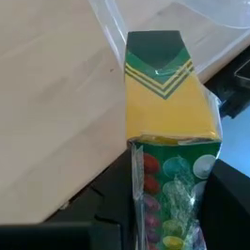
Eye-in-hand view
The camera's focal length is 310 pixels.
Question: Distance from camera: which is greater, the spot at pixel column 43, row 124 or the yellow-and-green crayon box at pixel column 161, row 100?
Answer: The spot at pixel column 43, row 124, it's more distant.

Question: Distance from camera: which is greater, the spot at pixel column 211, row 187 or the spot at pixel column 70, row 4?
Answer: The spot at pixel column 70, row 4, it's more distant.

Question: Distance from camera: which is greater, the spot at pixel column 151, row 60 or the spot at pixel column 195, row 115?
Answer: The spot at pixel column 151, row 60, it's more distant.

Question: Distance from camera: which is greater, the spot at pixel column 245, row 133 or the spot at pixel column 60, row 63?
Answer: The spot at pixel column 245, row 133, it's more distant.

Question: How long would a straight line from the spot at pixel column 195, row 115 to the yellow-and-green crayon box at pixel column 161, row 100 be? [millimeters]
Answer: Roughly 14 mm.

